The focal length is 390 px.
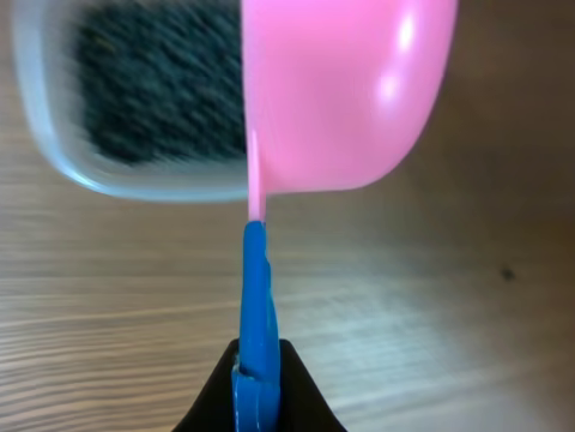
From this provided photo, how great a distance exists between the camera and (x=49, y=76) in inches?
6.89

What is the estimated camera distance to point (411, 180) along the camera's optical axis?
0.33 m

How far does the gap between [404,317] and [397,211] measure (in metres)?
0.10

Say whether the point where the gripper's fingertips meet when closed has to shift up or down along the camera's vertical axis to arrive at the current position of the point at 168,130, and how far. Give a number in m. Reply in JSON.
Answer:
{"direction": "up", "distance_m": 0.086}

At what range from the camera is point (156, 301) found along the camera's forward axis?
0.29m

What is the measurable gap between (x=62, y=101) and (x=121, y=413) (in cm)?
24.3

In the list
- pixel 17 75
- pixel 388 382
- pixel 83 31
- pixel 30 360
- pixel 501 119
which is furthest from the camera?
pixel 388 382

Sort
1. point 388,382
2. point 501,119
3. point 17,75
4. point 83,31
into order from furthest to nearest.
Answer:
point 388,382 → point 501,119 → point 17,75 → point 83,31

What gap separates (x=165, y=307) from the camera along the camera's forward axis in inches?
11.39

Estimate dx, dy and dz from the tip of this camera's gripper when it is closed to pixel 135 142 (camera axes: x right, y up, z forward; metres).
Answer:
(-0.081, 0.077, 0.124)

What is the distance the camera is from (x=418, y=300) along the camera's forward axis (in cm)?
36.0

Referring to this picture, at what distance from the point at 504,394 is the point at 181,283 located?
364mm

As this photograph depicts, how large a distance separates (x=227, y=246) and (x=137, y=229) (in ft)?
0.22

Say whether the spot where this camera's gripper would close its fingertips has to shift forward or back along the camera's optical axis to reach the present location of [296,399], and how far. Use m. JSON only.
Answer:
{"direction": "back", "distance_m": 0.030}

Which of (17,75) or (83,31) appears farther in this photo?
(17,75)

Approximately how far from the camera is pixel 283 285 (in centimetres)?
31.6

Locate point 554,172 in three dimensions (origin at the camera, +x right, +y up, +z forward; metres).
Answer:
(0.244, 0.040, 0.371)

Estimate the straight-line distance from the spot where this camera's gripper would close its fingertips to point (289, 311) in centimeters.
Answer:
23.2

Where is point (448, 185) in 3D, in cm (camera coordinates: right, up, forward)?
(13.6, 2.6, 33.9)

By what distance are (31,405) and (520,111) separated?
18.03 inches

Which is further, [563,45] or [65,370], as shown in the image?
[563,45]

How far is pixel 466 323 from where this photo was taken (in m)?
0.38

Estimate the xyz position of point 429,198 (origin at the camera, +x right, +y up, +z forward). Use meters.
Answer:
(0.120, 0.015, 0.337)

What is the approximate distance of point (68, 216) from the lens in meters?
0.25

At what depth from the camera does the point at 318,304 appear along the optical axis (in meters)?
0.33

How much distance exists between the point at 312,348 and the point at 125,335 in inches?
6.08

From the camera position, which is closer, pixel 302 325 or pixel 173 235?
pixel 173 235
